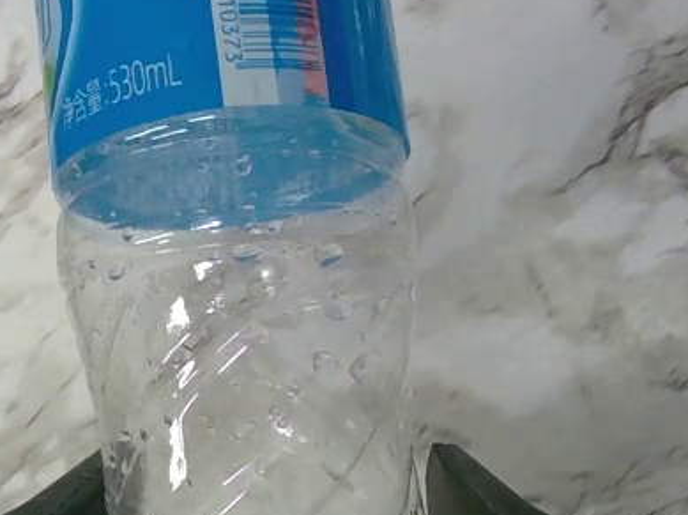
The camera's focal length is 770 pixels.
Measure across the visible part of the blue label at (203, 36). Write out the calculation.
True size: about 5.0 cm
Edges: (42, 49), (390, 21)
Size in pixels = sqrt((390 - 42)^2 + (49 - 21)^2) = 349 px
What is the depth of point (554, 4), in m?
0.24
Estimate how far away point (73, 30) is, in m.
0.10
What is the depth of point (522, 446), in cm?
23.3
